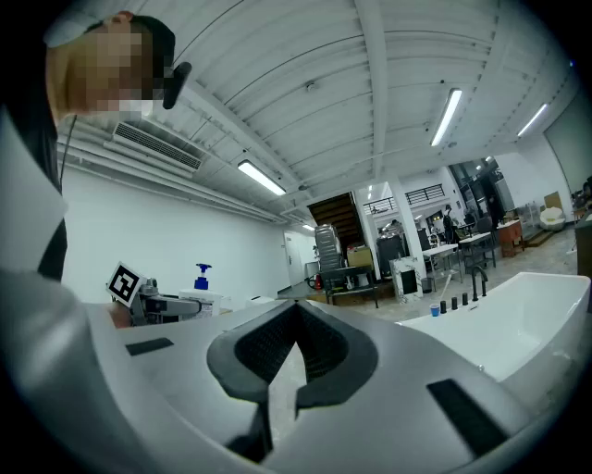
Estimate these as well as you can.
Looking at the bottle at 202,283 and the spot at 270,205, what sits nearer the lens is the bottle at 202,283.
The bottle at 202,283 and the spot at 387,117 sit about 2.77 meters from each other.
The straight-line distance between the spot at 270,205 and the spot at 259,118 is 2.77 meters.
The spot at 259,118 is at a depth of 1.49 meters.
The spot at 300,210 lies at roughly 4.70 meters from the camera.
